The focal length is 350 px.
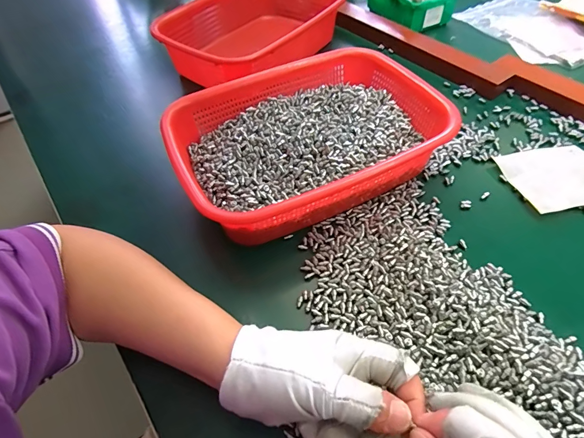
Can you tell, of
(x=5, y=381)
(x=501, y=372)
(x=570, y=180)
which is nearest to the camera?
(x=5, y=381)

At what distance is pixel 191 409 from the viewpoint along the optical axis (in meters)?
0.270

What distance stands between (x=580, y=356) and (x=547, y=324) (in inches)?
1.16

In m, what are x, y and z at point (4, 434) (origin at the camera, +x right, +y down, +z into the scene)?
(-0.167, 0.125, 0.203)

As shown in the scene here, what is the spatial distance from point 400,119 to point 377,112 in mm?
31

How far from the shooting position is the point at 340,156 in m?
0.372

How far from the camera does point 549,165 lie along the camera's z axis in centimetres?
40.1

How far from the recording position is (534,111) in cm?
46.7

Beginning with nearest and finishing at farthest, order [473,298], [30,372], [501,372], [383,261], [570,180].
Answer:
[30,372], [501,372], [473,298], [383,261], [570,180]

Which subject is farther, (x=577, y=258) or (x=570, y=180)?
(x=570, y=180)

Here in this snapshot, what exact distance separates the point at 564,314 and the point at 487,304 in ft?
0.225

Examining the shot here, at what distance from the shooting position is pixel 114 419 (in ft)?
2.092

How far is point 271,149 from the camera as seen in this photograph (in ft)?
1.256

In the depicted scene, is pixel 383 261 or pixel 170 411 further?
pixel 383 261

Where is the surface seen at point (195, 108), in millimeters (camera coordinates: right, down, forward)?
(-112, -129, 405)

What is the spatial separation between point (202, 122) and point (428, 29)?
18.30 inches

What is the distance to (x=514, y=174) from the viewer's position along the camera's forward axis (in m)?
0.397

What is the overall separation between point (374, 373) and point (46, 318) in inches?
8.70

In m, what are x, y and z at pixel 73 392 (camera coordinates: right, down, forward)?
(-0.385, 0.305, 0.614)

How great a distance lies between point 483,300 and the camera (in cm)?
29.6

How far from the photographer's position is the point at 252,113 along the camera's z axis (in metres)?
0.426

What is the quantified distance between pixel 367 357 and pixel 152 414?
0.171 m
